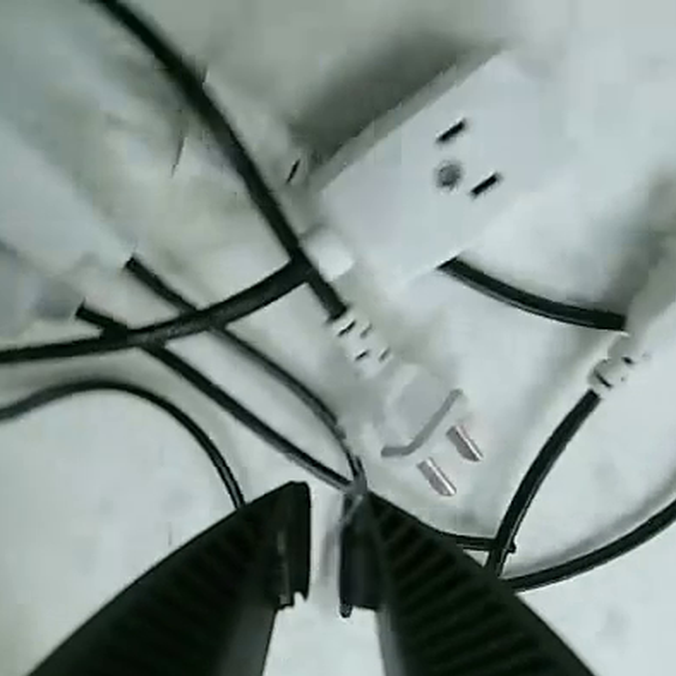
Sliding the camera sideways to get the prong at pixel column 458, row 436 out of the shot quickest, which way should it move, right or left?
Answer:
Left
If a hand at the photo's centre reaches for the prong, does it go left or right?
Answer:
Right
